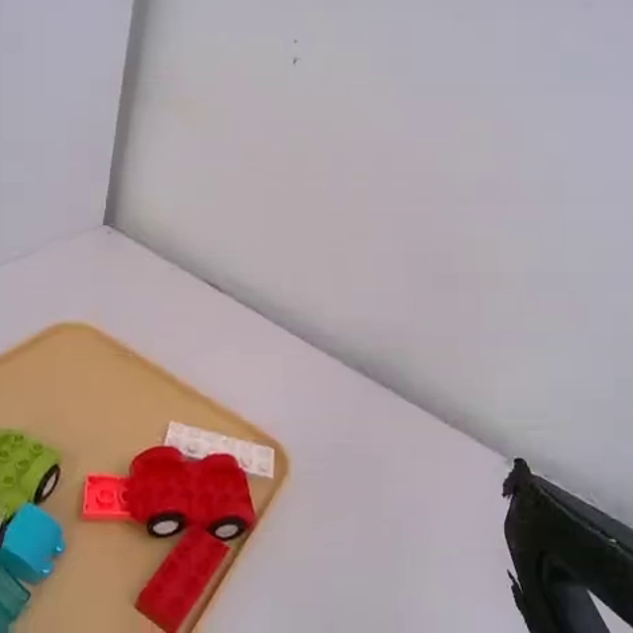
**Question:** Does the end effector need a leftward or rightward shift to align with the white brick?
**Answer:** left

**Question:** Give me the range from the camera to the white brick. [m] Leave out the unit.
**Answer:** 0.453

